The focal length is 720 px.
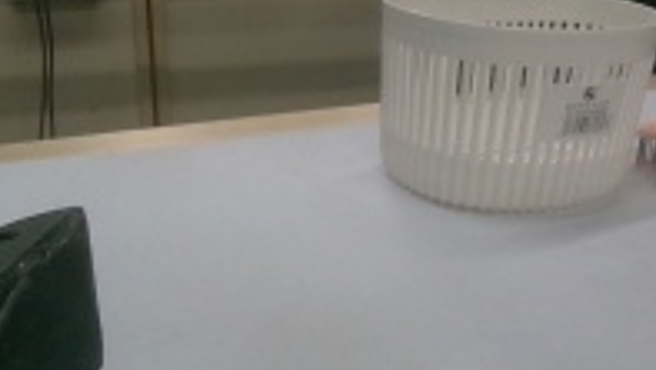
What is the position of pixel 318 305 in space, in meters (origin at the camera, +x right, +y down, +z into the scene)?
(-0.004, 0.049, 0.294)

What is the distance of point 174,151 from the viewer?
1.449 ft

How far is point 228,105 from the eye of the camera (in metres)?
1.637

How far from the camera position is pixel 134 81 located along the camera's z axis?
1.498 m

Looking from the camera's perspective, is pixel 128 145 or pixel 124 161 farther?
pixel 128 145

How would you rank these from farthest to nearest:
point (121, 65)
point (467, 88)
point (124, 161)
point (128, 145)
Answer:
point (121, 65) → point (128, 145) → point (124, 161) → point (467, 88)

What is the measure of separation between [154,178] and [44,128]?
3.815ft

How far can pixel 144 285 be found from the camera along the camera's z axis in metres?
0.305

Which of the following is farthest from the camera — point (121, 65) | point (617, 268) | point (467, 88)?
point (121, 65)

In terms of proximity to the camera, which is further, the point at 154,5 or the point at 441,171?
the point at 154,5

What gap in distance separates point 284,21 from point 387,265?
1344 mm

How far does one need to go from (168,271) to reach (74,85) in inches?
48.84

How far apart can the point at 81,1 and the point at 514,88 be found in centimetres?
122.8

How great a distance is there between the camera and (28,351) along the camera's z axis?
0.240ft

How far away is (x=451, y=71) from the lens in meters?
0.355

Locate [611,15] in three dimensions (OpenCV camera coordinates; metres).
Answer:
(0.171, -0.103, 0.429)

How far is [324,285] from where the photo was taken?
30.9cm

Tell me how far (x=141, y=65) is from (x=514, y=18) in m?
1.166

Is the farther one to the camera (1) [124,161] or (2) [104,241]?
(1) [124,161]

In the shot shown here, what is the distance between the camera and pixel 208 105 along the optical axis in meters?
1.618

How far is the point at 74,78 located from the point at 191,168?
44.38 inches

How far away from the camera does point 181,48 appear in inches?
60.72

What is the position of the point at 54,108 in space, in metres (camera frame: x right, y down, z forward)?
(-0.543, -0.152, 1.455)
